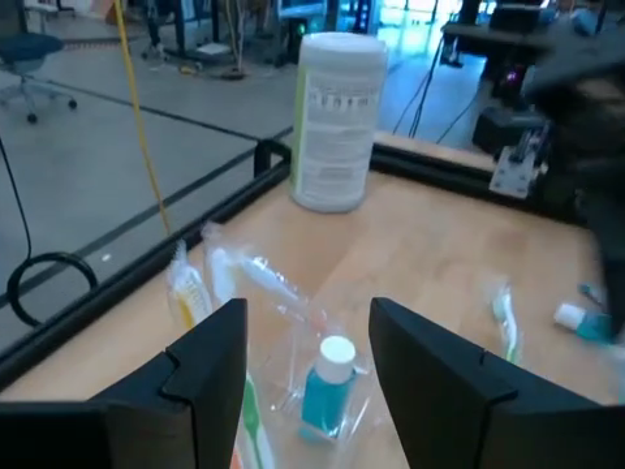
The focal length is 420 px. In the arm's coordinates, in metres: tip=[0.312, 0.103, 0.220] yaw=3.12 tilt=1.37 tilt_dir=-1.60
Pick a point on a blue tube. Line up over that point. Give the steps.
Blue tube: pixel (328, 386)
Going straight down, the gripper lands: below the image
Offset right in the image ≈ 0.035 m
Offset up in the image ≈ 0.098 m
Image right, in the arm's axes = (cos(yaw), sin(yaw)) = (cos(3.12), sin(3.12)) = (-1.000, 0.022)
Image up, in the arm's axes = (-sin(yaw), cos(yaw)) = (-0.022, -1.000)
Move = offset right · image right + offset up · image up = 0.035 · (-1.000, 0.022) + 0.098 · (-0.022, -1.000) = (-0.037, -0.097) m
Goal = tip + move = (0.312, 0.103) + (-0.037, -0.097) = (0.275, 0.006) m
Distance to move = √((-0.037)² + (-0.097)²) = 0.104 m
Already lined up (within 0.02 m)? 0.104 ≥ 0.02, so no
